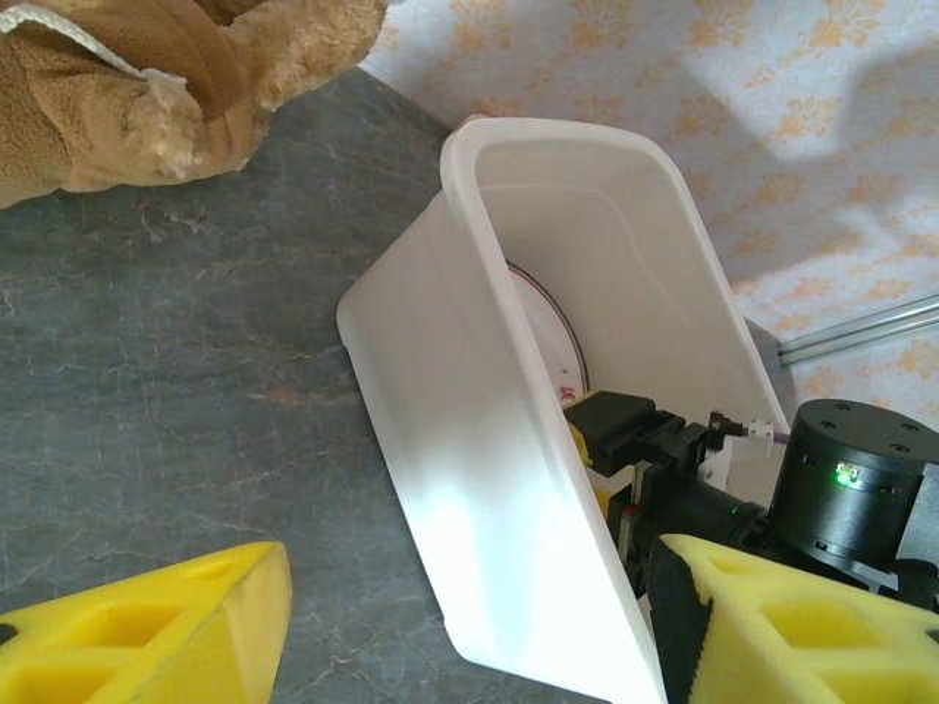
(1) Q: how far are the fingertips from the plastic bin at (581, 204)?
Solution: 380 mm.
